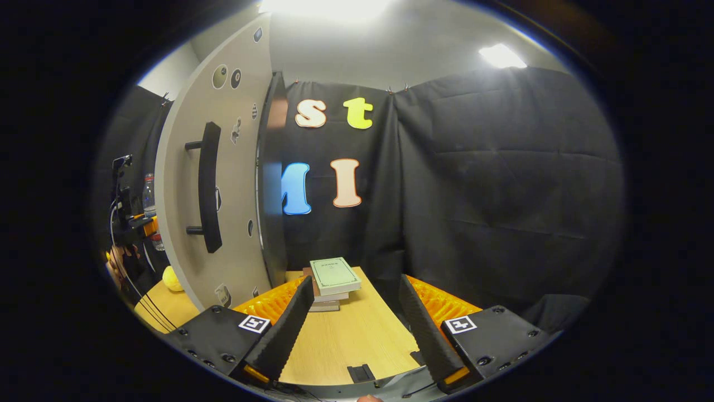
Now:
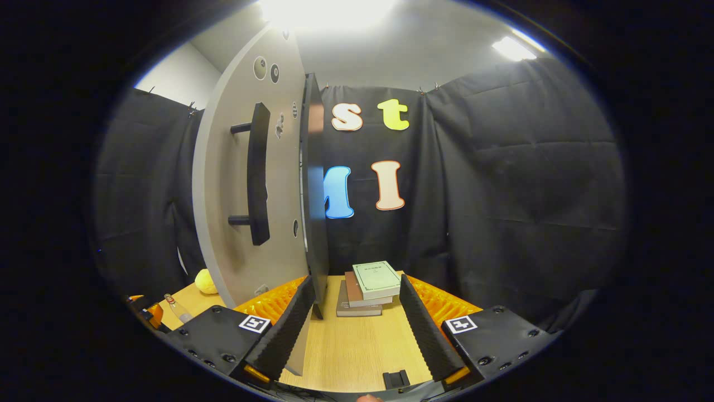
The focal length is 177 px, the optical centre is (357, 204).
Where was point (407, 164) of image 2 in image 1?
[366, 163]
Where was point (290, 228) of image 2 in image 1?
[244, 229]
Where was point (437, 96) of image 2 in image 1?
[405, 97]
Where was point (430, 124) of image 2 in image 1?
[393, 124]
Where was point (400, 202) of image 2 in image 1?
[357, 200]
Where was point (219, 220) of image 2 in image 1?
[178, 229]
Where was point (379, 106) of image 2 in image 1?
[345, 104]
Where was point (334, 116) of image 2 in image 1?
[299, 112]
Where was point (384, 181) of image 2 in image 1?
[342, 178]
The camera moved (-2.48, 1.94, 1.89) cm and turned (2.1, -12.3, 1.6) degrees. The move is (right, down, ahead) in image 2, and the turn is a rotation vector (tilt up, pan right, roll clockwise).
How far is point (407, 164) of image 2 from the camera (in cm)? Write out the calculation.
In image 1: (366, 163)
Lens distortion: too large to triangulate
Estimated depth ≈ 93.7 cm
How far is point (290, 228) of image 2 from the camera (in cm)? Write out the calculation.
In image 1: (244, 229)
Lens distortion: too large to triangulate
Estimated depth ≈ 34.1 cm
